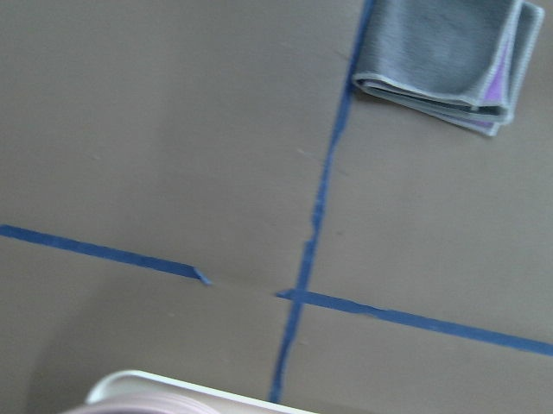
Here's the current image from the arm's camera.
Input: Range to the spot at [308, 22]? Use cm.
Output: 34.4 cm.
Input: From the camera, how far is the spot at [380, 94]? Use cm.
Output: Around 33.7 cm.
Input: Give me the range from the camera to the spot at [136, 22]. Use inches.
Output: Looks like 13.6 in.
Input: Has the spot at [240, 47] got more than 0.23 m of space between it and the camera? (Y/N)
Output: Y
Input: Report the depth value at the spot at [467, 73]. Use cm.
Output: Close to 32.6 cm.
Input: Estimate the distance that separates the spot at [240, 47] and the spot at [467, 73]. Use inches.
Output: Around 7.5 in.
